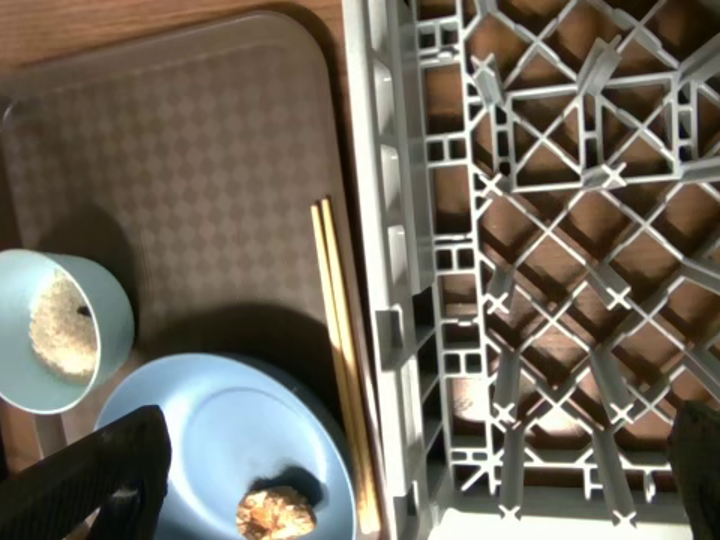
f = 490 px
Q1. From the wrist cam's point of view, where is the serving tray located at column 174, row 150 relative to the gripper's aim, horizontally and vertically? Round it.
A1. left: 18 centimetres / up: 0 centimetres

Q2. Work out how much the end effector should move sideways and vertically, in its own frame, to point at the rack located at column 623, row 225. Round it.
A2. right: 12 centimetres / down: 3 centimetres

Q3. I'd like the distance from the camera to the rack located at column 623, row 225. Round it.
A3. 29 centimetres

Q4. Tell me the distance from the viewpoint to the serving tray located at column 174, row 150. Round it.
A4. 35 centimetres

